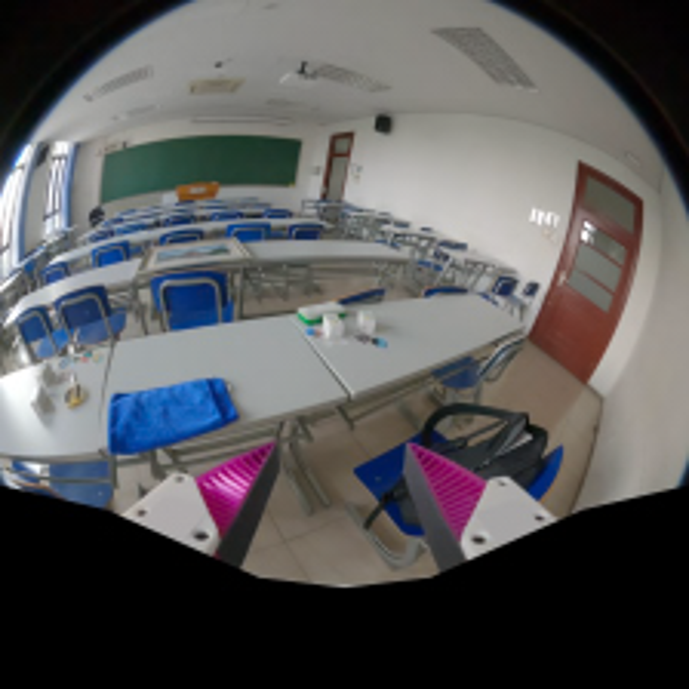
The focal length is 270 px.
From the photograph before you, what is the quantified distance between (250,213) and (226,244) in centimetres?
168.2

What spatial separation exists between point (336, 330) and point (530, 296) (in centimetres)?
332.0

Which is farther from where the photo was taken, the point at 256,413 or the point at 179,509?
the point at 256,413

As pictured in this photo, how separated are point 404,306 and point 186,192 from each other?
18.999 feet

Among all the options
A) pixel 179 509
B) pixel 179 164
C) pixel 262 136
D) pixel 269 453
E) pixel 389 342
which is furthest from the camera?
pixel 262 136

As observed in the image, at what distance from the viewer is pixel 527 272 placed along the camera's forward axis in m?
3.131

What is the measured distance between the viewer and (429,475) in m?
0.117

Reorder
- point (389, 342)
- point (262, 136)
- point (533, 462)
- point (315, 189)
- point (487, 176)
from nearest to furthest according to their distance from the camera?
point (533, 462) → point (389, 342) → point (487, 176) → point (262, 136) → point (315, 189)

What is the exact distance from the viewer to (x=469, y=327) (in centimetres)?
109.5

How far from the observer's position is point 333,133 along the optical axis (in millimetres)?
5571

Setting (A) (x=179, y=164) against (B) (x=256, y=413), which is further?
(A) (x=179, y=164)

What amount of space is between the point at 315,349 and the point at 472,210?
161.31 inches

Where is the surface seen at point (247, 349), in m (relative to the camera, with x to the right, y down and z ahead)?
(-0.265, 0.015, 0.703)

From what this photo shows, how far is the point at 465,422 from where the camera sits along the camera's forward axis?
1692 mm

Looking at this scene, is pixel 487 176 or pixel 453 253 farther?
pixel 487 176

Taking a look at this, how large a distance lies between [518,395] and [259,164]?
24.112ft

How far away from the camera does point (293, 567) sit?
2.576 ft

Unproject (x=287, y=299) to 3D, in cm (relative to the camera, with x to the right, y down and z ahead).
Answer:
(-59.3, -45.2, 272.7)

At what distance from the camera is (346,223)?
506.6 centimetres

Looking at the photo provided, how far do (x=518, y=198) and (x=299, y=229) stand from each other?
3179 millimetres

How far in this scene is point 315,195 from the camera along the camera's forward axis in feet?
22.225

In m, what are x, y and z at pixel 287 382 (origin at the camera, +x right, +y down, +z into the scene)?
(-0.136, 0.093, 0.625)

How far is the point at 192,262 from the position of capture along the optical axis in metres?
1.163
